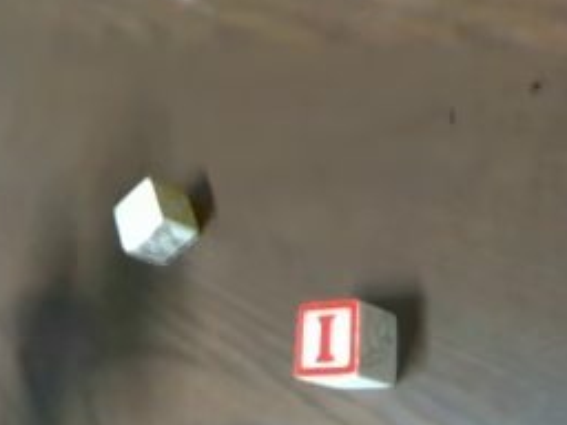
Width across the white block seen at (346, 330), please.
About 0.040 meters
